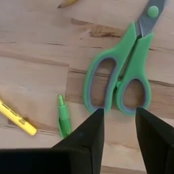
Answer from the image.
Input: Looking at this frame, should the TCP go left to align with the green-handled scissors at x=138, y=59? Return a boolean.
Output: false
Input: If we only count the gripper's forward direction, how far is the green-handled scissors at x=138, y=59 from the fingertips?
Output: 6.0cm
